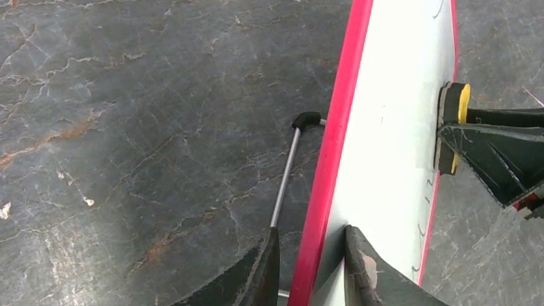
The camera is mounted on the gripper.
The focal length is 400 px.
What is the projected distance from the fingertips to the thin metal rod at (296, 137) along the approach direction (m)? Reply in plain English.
The along-axis distance from the fingertips to the thin metal rod at (296, 137) works out to 0.168 m.

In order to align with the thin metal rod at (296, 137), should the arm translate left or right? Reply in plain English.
Measured against the claw, the thin metal rod at (296, 137) lies left.

